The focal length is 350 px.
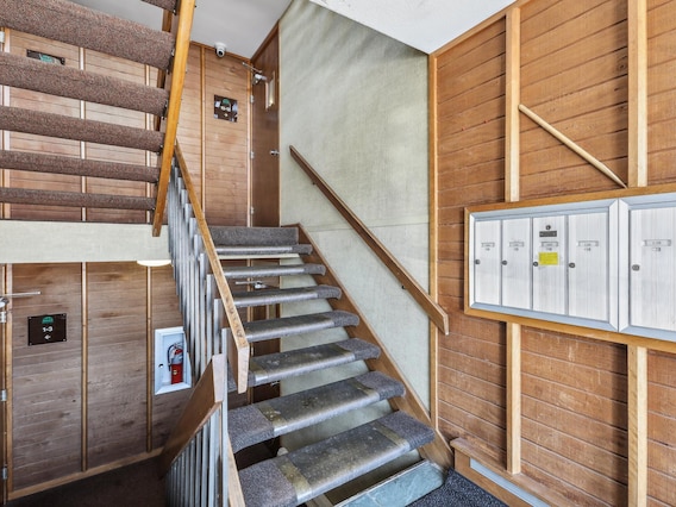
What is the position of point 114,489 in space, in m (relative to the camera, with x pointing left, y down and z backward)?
(2.32, 2.47, -3.68)

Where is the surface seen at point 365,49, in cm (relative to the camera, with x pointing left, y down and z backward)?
(-21, -153, -259)

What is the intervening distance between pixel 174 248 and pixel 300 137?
173 cm

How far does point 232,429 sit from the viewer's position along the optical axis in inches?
67.1

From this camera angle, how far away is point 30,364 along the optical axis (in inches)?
144

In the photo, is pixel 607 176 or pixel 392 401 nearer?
pixel 607 176

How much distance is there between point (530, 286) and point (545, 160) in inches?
21.7

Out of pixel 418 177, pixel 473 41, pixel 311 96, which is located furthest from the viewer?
pixel 311 96

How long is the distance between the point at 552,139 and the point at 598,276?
1.98 feet

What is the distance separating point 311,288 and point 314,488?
1.45m

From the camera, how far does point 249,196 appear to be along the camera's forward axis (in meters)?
4.76

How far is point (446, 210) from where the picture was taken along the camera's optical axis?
6.30 feet

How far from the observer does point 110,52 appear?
5.69 ft

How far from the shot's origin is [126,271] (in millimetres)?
4087

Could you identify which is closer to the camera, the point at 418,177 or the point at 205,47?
the point at 418,177

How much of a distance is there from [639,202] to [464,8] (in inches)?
44.4

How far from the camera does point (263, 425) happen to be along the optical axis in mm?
1736

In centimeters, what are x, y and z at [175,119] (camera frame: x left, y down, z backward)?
(95, -79, -206)

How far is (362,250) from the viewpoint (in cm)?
265

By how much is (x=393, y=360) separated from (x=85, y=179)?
12.3 feet

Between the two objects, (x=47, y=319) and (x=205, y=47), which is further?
(x=205, y=47)

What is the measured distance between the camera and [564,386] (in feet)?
4.63

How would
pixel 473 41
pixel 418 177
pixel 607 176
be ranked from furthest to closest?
1. pixel 418 177
2. pixel 473 41
3. pixel 607 176
